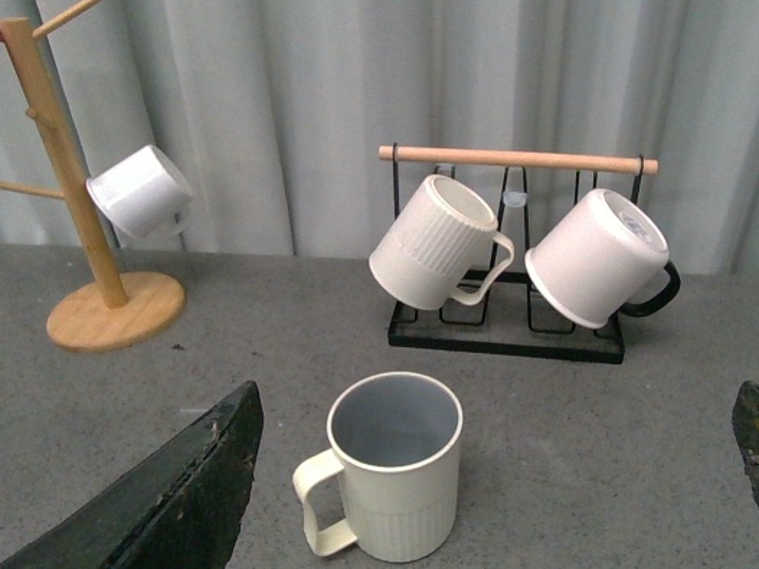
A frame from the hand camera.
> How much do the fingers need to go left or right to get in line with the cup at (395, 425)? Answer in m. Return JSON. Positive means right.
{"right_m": -0.040}
